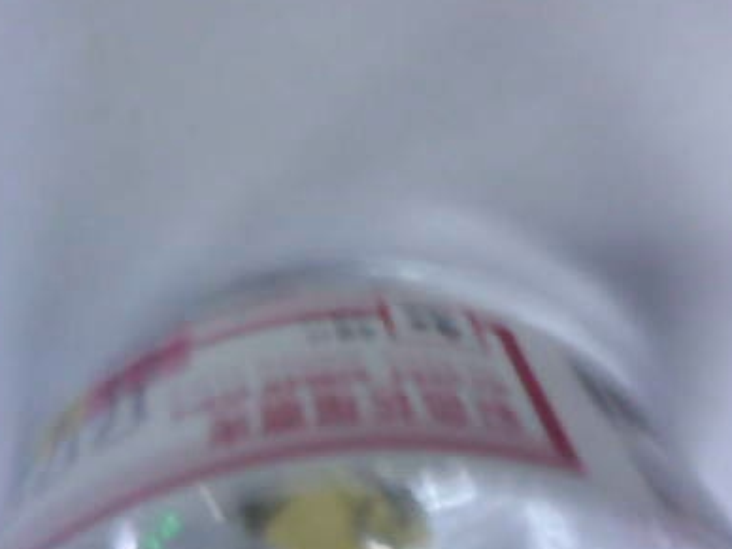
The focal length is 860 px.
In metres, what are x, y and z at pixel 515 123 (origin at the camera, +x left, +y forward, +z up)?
(-0.019, 0.107, 0.019)

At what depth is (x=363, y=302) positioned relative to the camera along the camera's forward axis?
110mm

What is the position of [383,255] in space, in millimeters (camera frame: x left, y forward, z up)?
(-2, 113, 2)

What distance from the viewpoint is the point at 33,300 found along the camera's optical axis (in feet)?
0.368

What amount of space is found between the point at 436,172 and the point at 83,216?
45 millimetres

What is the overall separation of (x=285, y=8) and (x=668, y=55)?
46 mm

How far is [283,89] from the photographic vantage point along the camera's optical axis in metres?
0.103

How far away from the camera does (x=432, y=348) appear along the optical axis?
10.6 cm

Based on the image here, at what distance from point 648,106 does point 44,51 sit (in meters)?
0.073

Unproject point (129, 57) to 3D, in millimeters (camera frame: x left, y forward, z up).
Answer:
(28, 101, 26)

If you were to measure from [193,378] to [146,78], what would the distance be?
0.120ft

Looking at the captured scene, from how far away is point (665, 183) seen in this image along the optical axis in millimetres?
112

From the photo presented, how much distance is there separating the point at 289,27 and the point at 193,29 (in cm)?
1.1

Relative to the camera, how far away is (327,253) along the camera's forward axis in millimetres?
112

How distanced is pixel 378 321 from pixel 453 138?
25 millimetres

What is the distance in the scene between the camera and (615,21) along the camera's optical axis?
10.3 cm

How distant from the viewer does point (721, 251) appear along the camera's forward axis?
11.6 centimetres

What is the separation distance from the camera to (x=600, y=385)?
11.9cm
